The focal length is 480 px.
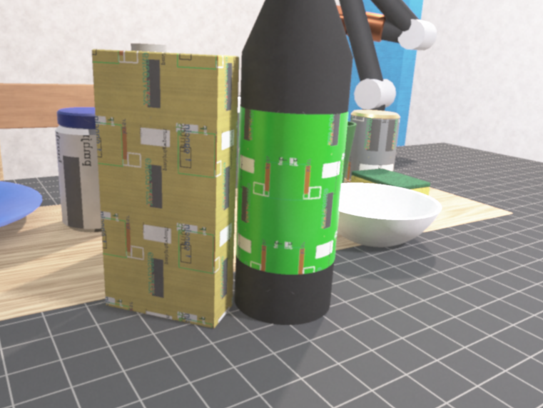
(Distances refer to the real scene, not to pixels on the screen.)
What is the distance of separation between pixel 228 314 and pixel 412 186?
35.8 cm

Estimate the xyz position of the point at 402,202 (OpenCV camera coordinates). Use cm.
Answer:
(15.3, -0.2, 56.0)

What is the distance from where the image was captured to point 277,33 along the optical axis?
296 mm

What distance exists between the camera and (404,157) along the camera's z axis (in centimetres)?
98.5

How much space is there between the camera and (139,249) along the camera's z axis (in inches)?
13.24

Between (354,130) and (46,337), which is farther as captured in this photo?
(354,130)

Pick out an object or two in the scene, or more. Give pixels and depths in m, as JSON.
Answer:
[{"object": "box", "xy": [167, 181], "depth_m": 0.315}, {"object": "can", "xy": [373, 141], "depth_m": 0.712}, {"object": "bowl", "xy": [384, 207], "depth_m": 0.569}]

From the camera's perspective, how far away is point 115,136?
31.8 cm

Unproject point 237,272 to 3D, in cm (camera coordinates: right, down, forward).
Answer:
(-2.5, 5.1, 36.0)

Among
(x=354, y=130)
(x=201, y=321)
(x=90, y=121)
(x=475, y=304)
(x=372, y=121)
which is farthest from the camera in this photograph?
(x=372, y=121)

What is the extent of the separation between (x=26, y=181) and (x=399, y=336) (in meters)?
0.566

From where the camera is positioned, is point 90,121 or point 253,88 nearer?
point 253,88

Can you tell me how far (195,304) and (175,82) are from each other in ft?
0.493

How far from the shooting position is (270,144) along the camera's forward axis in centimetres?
31.2

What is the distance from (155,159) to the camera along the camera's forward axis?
1.029 feet

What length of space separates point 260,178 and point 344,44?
0.102 m

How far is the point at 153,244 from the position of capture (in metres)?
0.332

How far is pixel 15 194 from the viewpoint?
56.6cm
